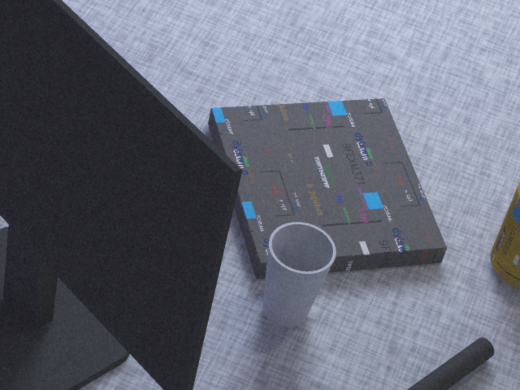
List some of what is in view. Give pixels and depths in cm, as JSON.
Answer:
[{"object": "cup", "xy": [288, 283], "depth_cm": 169.1}]

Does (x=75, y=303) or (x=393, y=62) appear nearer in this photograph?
(x=75, y=303)

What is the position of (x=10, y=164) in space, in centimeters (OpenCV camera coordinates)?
(-24.1, -2.9, 154.1)

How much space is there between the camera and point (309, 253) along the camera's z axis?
174.2 cm

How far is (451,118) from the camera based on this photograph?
203.2 cm

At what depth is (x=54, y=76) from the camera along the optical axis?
1405 mm

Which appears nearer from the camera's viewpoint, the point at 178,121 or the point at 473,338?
the point at 178,121

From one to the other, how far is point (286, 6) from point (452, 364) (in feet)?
2.028

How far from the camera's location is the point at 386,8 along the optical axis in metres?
2.161

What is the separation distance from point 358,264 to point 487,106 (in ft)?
1.171

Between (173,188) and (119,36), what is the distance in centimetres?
74.0

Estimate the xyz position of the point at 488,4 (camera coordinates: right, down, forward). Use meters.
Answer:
(0.315, -0.262, 2.203)

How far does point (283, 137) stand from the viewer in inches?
75.48

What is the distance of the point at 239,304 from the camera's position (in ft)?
5.796

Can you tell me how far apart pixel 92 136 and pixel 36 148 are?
108mm

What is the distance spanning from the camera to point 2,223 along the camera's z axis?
70.45 inches

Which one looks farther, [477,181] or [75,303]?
[477,181]

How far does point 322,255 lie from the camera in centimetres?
172.7
